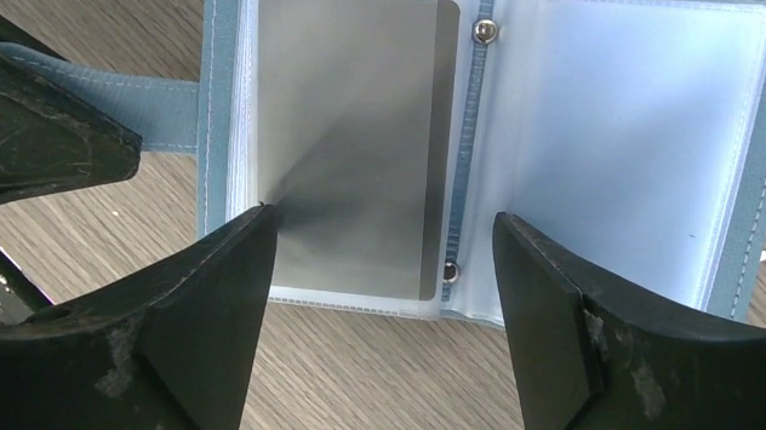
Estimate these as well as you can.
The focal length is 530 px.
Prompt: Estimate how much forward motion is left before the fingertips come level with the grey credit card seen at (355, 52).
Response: 3.3 cm

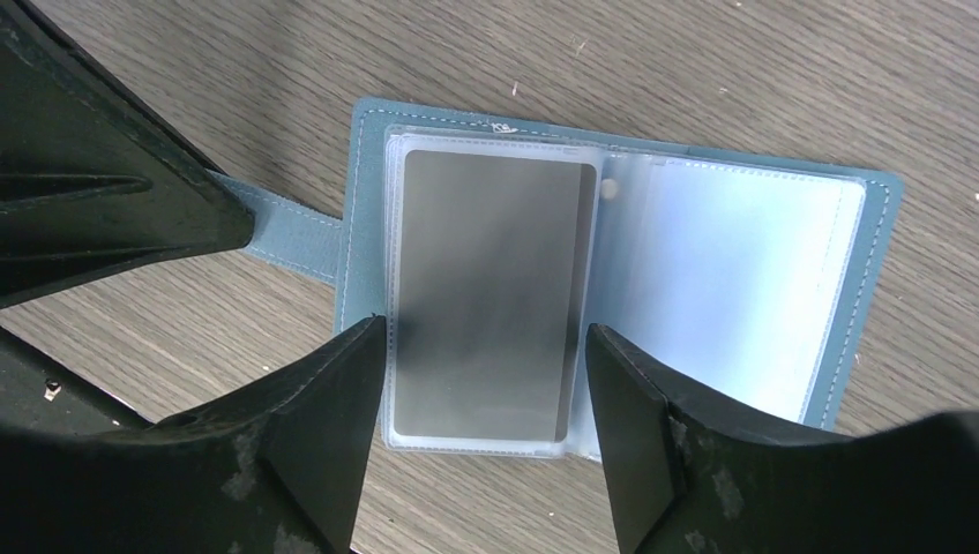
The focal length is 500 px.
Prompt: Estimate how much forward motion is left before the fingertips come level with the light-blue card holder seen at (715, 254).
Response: 1.9 cm

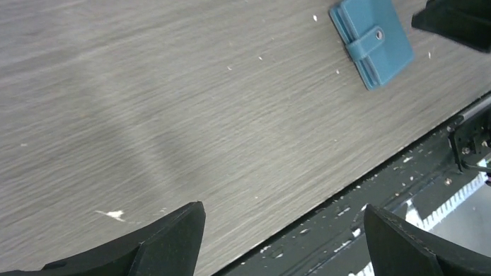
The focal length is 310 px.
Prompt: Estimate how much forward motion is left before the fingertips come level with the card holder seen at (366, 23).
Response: 26.1 cm

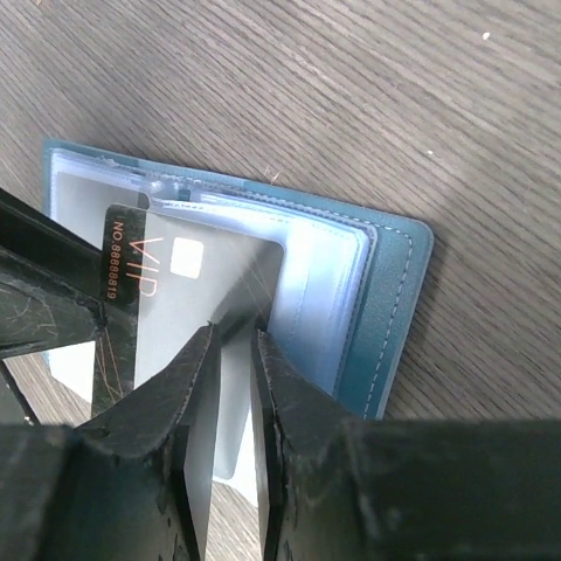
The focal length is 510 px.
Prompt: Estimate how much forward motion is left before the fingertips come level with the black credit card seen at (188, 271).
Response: 1.5 cm

